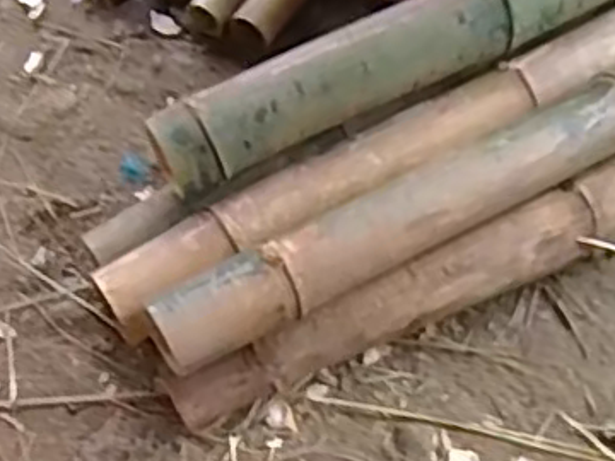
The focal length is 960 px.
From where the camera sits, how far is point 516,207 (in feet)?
4.12

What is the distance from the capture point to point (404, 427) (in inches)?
48.67

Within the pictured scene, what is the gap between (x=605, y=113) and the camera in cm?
123.6

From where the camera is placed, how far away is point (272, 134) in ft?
3.96

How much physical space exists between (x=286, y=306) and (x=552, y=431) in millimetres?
393

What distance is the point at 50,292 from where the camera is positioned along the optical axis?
1.32 metres

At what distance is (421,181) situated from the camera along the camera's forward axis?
3.900ft

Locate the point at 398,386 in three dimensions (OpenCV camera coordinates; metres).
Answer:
(0.116, 0.203, 1.267)

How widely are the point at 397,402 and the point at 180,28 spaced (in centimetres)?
69.9

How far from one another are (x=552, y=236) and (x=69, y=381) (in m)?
0.66

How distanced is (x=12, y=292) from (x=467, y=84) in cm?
69.7

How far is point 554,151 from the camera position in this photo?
1.22 metres

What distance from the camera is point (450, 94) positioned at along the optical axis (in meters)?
1.34

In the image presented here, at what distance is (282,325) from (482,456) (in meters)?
0.31

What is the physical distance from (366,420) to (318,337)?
0.14 m

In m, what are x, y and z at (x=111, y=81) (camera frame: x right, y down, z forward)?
(-0.311, -0.236, 1.489)

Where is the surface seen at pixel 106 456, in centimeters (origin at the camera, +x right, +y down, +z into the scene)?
(-25.4, 28.4, 119.4)

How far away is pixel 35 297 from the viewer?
1.32 m
